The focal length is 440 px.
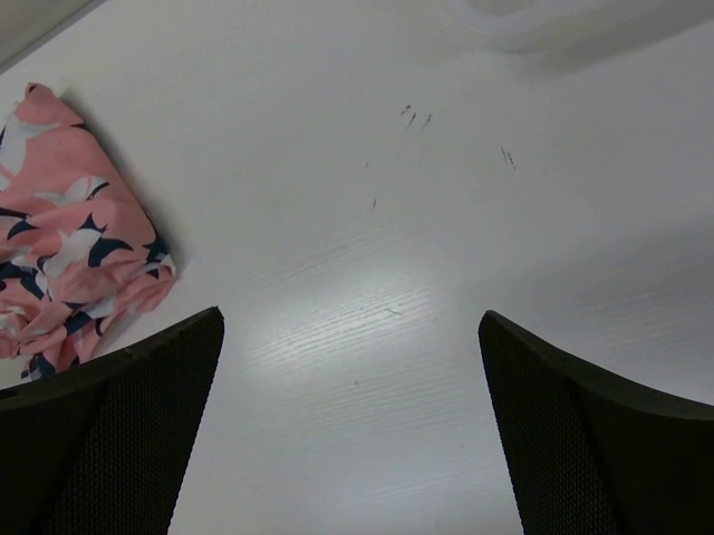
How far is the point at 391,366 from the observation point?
38.1 centimetres

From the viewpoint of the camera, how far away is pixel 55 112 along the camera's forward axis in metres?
0.478

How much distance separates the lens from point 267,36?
0.436 metres

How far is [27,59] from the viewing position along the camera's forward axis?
0.544 m

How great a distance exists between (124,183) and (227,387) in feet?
0.799

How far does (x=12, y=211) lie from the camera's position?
18.59 inches

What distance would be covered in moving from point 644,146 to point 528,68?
4.31 inches

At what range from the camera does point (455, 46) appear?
376mm

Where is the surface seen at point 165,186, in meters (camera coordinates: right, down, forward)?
(-0.215, -0.083, 0.465)

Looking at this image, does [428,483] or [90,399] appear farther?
[428,483]

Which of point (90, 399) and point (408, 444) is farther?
point (408, 444)

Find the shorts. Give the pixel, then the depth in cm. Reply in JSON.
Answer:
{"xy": [67, 255], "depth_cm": 43.1}

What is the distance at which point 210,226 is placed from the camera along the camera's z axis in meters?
0.445

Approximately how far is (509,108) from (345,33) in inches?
6.72

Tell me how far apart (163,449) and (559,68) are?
37.8 centimetres

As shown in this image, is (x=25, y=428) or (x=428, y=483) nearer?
(x=25, y=428)

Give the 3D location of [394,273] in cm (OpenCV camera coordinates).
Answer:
(2.4, 0.8, 38.4)

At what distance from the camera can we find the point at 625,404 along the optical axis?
72 millimetres
